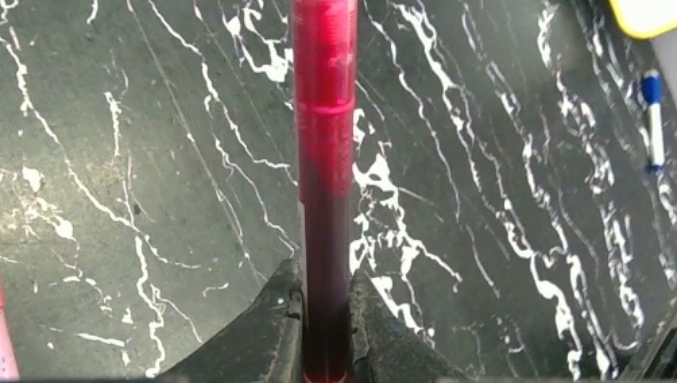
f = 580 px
For this image, determine the depth of the spot at (633, 95). [meters] Return JSON. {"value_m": 0.595}
How much is the distance from the spot at (633, 95) to the spot at (310, 202) in meters? Return JSON. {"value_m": 0.589}
From this vantage point, how far off is the spot at (501, 267) in meters? Return JSON. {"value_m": 0.390}
